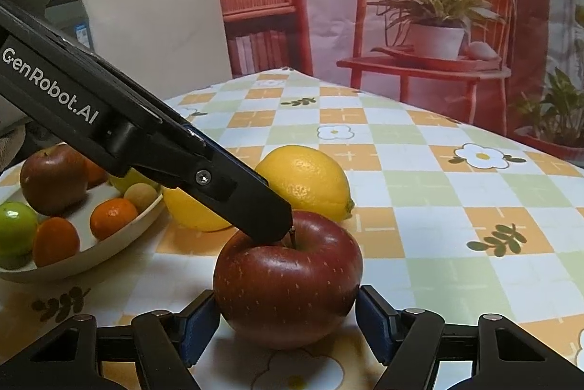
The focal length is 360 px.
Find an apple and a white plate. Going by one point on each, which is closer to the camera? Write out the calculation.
Apple: at (284, 294), depth: about 11.7 cm
White plate: at (93, 253), depth: about 20.0 cm
Compare the depths: 11.7 < 20.0
Closer: apple
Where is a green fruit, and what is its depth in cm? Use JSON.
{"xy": [13, 223], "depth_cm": 21.0}
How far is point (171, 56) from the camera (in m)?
1.139
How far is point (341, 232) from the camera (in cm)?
13.7
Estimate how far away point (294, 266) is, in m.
0.120
